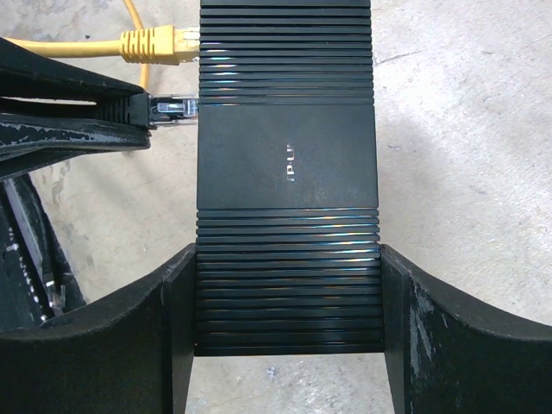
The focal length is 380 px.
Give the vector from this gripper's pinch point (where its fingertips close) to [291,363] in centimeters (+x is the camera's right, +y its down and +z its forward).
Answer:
(0.4, 6.4, 7.2)

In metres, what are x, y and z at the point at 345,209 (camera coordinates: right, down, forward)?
(0.025, 0.001, 0.132)

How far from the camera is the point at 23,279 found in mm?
306

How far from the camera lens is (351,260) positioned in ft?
0.427

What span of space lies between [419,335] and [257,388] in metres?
0.154

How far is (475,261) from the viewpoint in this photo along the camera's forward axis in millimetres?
195

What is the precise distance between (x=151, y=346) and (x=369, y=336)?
71mm

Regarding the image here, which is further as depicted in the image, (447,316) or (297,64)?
(297,64)

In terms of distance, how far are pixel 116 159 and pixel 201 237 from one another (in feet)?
0.656

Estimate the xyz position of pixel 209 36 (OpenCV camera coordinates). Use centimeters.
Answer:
(-2.5, -6.4, 14.3)

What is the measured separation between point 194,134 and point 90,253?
0.397ft

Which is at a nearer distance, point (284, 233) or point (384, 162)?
point (284, 233)

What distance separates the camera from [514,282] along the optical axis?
18.7cm

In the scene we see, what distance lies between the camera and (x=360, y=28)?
14.1 cm

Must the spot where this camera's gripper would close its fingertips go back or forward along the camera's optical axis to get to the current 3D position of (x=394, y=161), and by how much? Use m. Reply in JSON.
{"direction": "forward", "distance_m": 0.074}

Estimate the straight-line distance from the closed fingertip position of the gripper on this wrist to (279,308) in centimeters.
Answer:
2.0

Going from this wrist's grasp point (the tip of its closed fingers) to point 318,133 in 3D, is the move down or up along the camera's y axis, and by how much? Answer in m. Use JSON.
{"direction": "up", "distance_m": 0.055}

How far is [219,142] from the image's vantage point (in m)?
0.137

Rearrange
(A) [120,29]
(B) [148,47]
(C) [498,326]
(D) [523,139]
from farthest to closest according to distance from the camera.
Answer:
(A) [120,29], (D) [523,139], (B) [148,47], (C) [498,326]

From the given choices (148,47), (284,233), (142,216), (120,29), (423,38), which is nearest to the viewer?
(284,233)

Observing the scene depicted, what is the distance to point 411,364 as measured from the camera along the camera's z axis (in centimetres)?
10.3

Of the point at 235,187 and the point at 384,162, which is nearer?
the point at 235,187

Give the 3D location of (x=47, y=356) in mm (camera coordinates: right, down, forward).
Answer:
(-40, 26, 66)

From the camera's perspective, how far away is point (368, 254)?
131 mm

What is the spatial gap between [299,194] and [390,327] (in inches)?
2.14

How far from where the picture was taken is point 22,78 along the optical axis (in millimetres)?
125

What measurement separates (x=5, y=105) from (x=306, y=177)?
114mm
